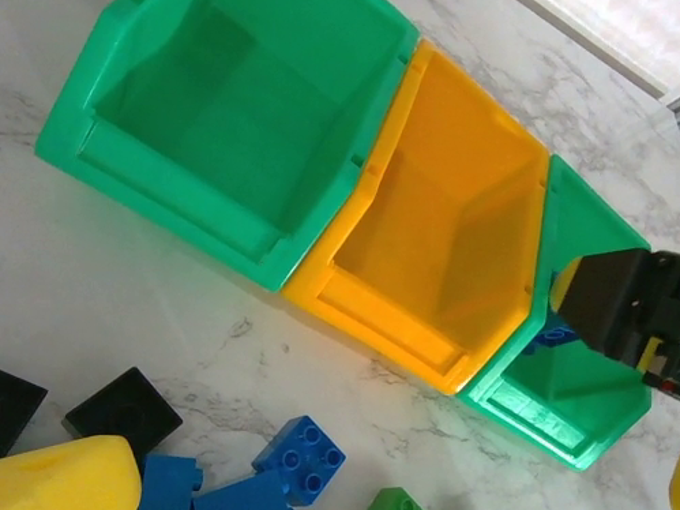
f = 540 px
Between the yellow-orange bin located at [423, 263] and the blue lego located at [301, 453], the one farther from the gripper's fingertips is the yellow-orange bin.
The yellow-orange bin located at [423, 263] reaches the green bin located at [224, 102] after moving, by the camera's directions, 12.1 cm to the left, 9.2 cm up and 5.6 cm back.
